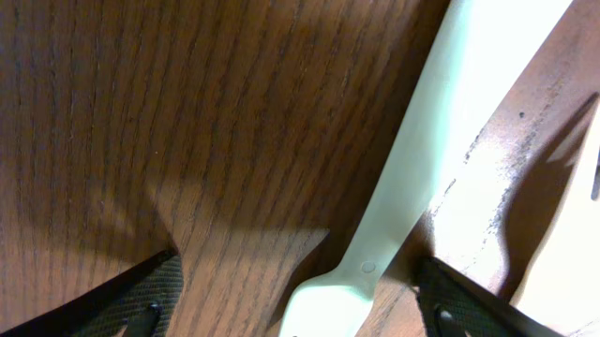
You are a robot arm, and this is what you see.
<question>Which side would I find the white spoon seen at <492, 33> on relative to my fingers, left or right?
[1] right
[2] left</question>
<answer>1</answer>
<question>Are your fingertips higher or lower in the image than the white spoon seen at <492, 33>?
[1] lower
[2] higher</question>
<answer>1</answer>
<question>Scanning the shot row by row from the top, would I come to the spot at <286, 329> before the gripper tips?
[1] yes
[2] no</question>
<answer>2</answer>
